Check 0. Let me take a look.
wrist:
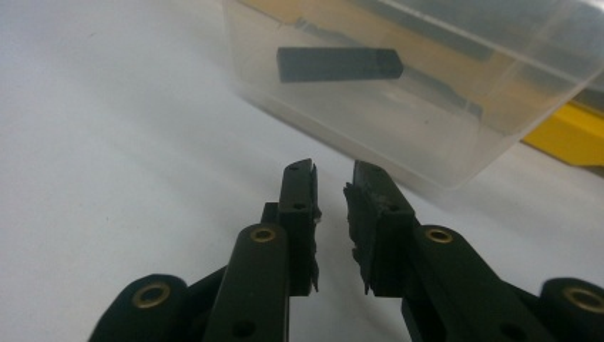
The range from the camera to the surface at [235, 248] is 0.068 m.
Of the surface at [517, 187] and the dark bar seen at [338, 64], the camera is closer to the dark bar seen at [338, 64].
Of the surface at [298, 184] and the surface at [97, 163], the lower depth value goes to the surface at [298, 184].
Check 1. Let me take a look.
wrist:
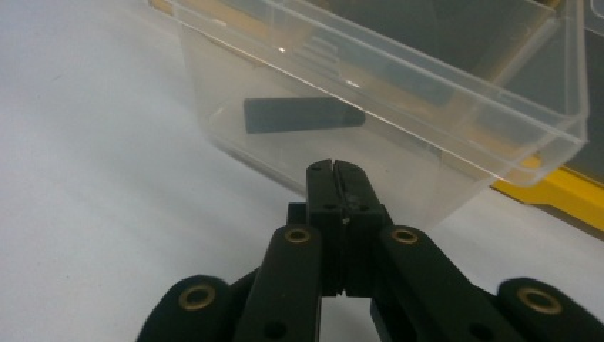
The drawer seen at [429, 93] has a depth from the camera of 0.072 m.
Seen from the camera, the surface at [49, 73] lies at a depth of 0.184 m.
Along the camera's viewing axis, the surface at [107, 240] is 0.135 m out.
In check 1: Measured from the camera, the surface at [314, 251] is 0.067 m away.
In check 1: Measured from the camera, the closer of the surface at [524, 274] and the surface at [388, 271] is the surface at [388, 271].
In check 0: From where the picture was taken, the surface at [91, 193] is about 0.133 m away.
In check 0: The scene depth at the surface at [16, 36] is 0.177 m.
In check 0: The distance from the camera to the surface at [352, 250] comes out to 0.127 m.
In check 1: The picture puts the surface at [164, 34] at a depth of 0.220 m.
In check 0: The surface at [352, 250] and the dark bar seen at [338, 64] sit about 0.073 m from each other.
